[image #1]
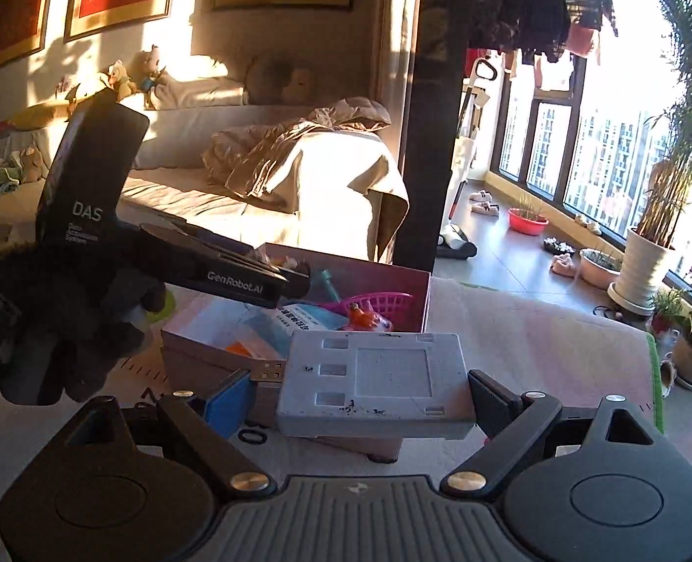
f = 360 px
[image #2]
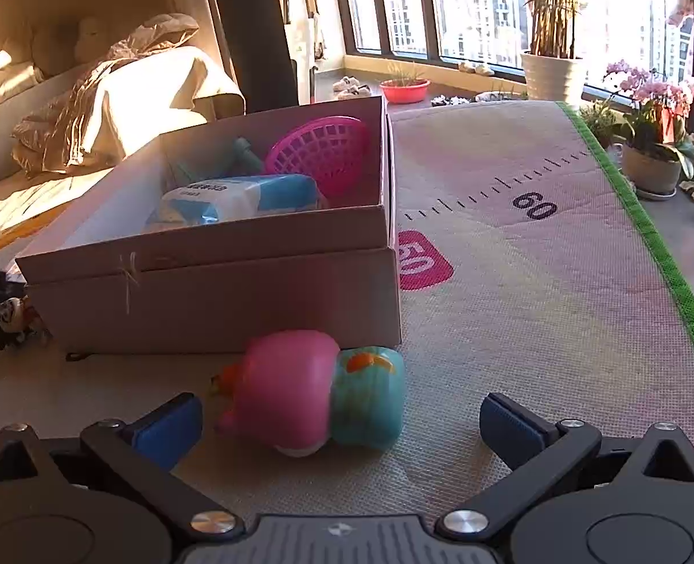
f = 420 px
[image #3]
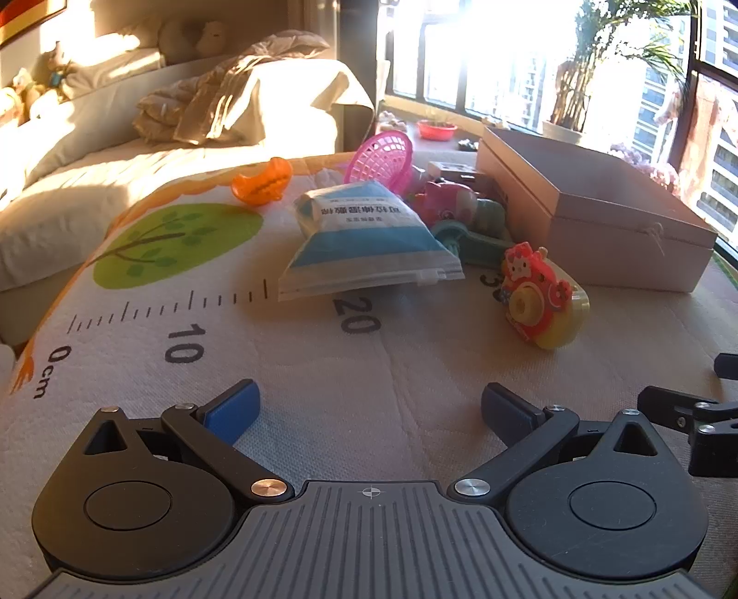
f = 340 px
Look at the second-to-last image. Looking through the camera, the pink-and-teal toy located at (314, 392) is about 0.14 meters away.
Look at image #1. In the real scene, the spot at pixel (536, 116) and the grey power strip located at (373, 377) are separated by 3.83 meters, point to point.
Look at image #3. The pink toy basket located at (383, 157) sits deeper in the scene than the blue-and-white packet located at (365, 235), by 0.12 meters.
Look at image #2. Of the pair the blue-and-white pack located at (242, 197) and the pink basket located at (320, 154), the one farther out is the pink basket.
